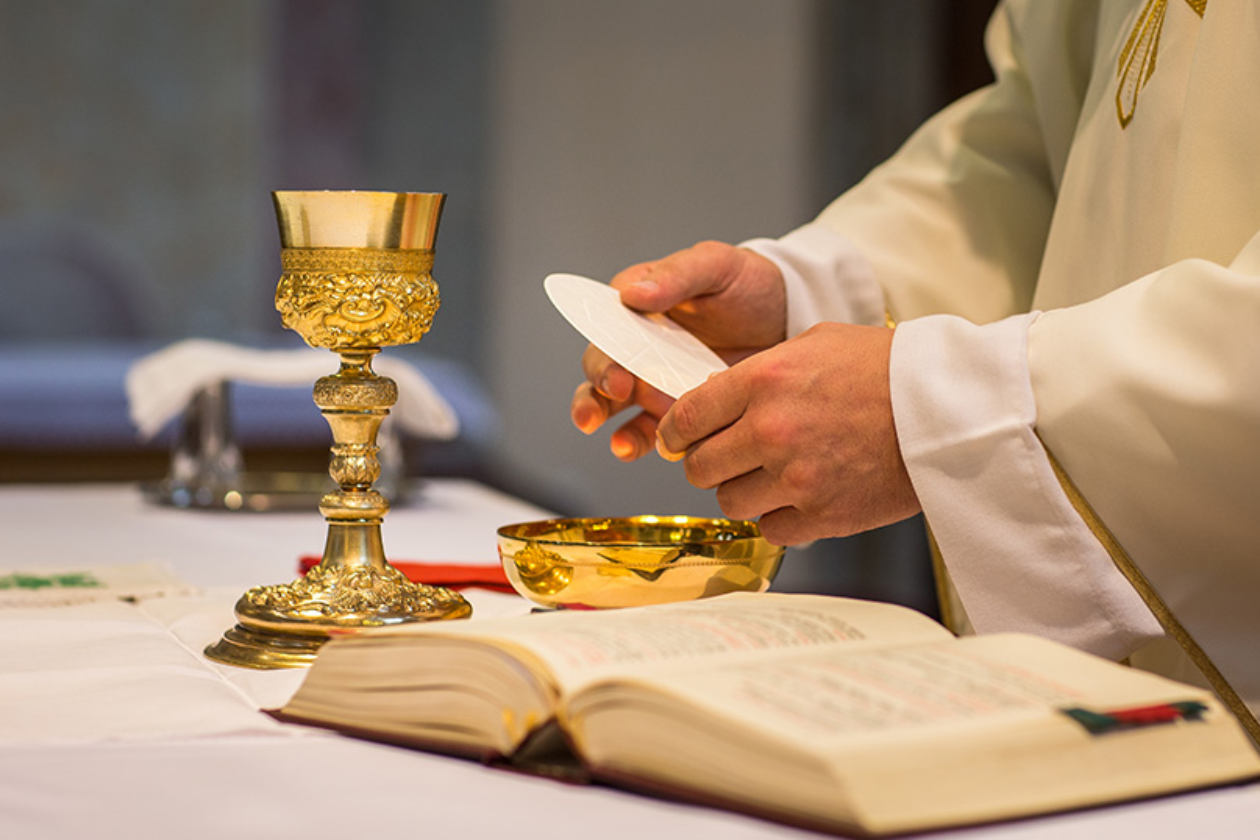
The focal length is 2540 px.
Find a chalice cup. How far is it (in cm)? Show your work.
Position in the image: (355, 322)
Edges: (303, 664), (369, 195)
Apparent span = sqrt((369 - 303)^2 + (664 - 195)^2) = 474 px
Real span ≈ 21.2 cm
Depth = focal length * real span / apparent span = 2540 * 21.2 / 474 = 113.6 cm
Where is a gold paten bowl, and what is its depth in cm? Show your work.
Position in the image: (634, 559)
Edges: (500, 559), (784, 553)
Apparent span = sqrt((784 - 500)^2 + (559 - 553)^2) = 284 px
Real span ≈ 13.1 cm
Depth = focal length * real span / apparent span = 2540 * 13.1 / 284 = 117.2 cm
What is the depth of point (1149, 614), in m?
1.143
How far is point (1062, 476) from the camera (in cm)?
114.1
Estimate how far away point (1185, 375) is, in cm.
110.6
